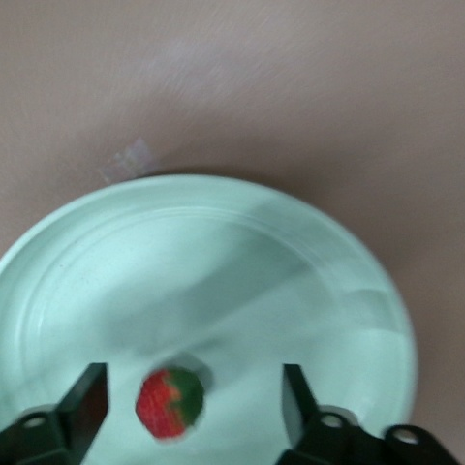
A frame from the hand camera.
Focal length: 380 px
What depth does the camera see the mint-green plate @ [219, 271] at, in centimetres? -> It's roughly 17.8 centimetres from the lens.
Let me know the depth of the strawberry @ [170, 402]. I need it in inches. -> Around 6.7 inches.
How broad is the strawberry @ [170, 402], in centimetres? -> Somewhere near 3.0 centimetres.
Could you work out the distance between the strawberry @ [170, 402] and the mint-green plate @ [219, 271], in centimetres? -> I'd say 6.3 centimetres.
